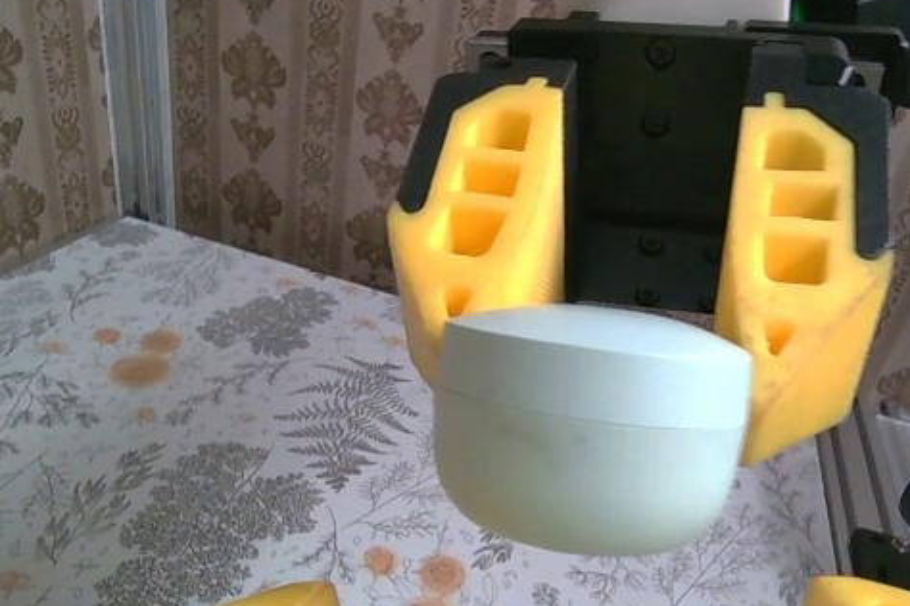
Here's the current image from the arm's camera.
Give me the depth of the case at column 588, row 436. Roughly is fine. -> 8 cm.
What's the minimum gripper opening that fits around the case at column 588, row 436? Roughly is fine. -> 4 cm.
